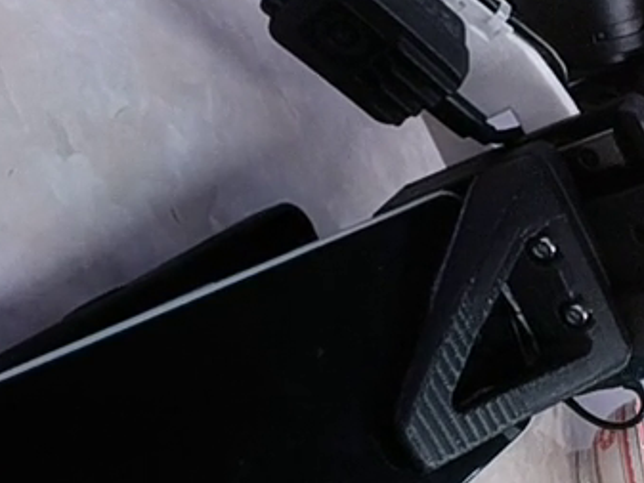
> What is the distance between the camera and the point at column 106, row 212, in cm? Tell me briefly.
The z-distance from the camera to the point at column 106, row 212 is 15.4 centimetres.
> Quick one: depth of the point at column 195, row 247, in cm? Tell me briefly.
Looking through the camera, the point at column 195, row 247 is about 16.8 centimetres away.
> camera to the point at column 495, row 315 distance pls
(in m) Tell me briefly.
The camera sees the point at column 495, row 315 at a depth of 0.174 metres.
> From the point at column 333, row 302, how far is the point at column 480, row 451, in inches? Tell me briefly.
Straight-line distance, the point at column 333, row 302 to the point at column 480, row 451: 2.3 inches.
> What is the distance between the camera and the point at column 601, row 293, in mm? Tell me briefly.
The distance between the lens and the point at column 601, row 293 is 177 millimetres.
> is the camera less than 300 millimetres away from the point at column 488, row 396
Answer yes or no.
yes
